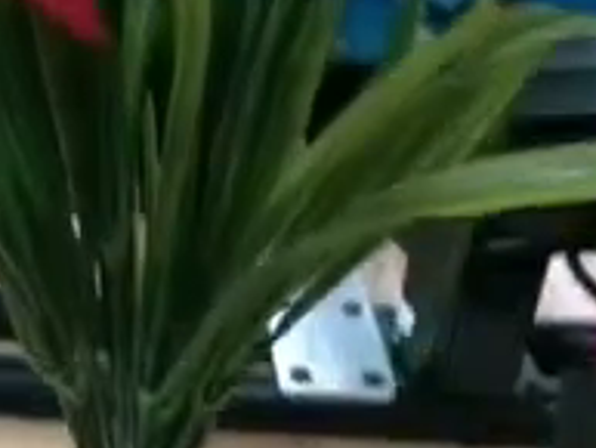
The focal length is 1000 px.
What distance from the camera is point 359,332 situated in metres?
0.46

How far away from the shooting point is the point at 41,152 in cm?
12.8

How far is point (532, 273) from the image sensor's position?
1.358 ft

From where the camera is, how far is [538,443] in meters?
0.44

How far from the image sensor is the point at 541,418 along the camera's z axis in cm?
43.9

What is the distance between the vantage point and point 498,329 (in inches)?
16.66

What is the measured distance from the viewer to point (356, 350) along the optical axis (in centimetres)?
44.8

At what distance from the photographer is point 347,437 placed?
0.43 meters
